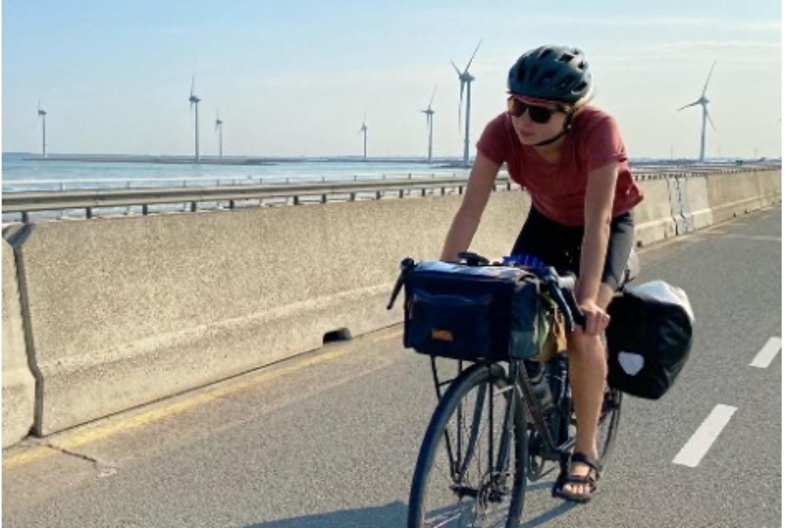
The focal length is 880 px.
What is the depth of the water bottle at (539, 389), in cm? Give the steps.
Opposite edges: (535, 361), (545, 411)
Real size ≈ 20.6 cm
Size in pixels = √((545 − 535)² + (411 − 361)²) = 51 px
Distance from the camera = focal length × real size ÷ size in pixels = 880 × 20.6 ÷ 51 = 355.5 cm
